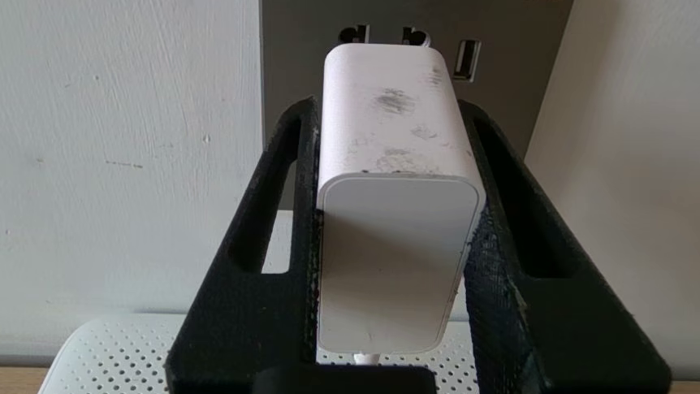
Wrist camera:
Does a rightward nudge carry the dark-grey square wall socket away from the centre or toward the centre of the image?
away from the centre
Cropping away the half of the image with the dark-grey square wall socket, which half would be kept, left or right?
left
